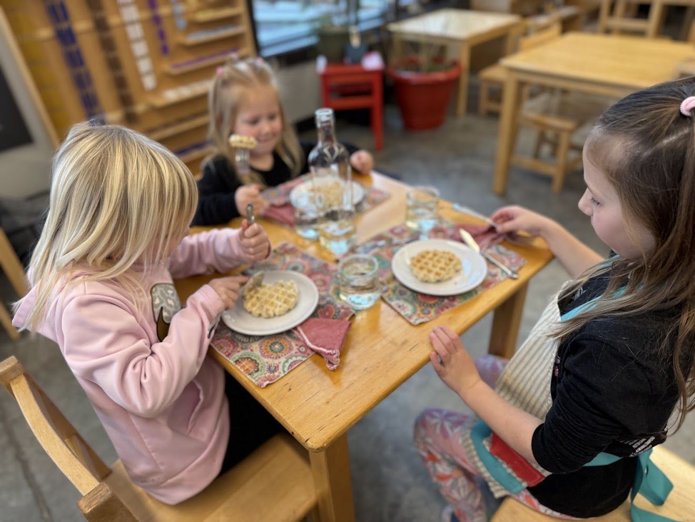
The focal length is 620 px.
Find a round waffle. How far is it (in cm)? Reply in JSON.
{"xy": [272, 298], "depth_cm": 116.1}
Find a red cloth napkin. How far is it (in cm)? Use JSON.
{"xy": [324, 337], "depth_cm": 107.6}
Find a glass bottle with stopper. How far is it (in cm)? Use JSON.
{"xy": [332, 186], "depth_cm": 141.2}
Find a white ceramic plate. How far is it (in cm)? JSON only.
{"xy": [279, 322], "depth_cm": 112.7}
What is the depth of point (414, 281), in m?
1.210
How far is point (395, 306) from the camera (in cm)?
116.4
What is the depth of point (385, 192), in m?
1.554
